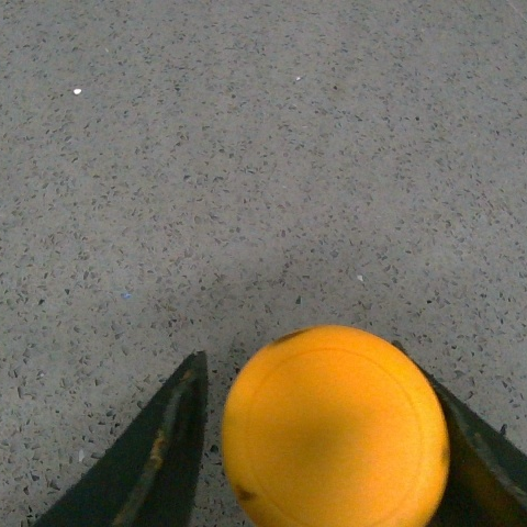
Query: What is the current distance between the fingertips and the yellow button, in m?
Result: 0.031
